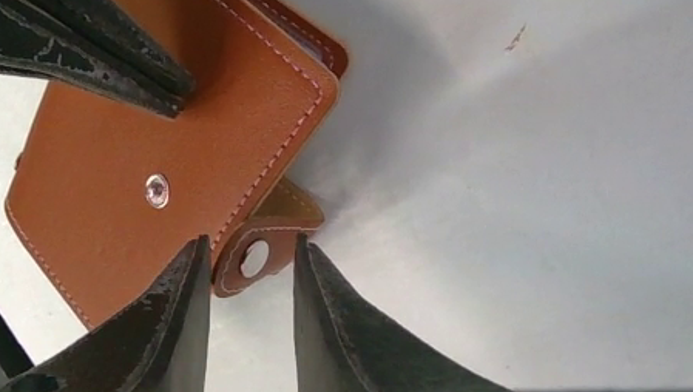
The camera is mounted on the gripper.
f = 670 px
> Could you work out the distance between the card holder at [123, 179] and the point at [573, 343] in millimetres? Format: JSON
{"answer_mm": 123}
> Could you work out the distance between the table at [599, 116] and the point at [613, 275] in millimetres? Format: JSON
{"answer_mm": 39}
> Could you work out the distance between the point at [108, 62] and the point at [353, 341] in millimetres? Format: JSON
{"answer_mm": 76}
> Could you work out the distance between the point at [331, 237] and the point at [630, 224] in millimetres? Format: JSON
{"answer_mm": 74}
> distance from camera to the table at [599, 116] in millimetres? Format: JSON
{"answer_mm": 158}
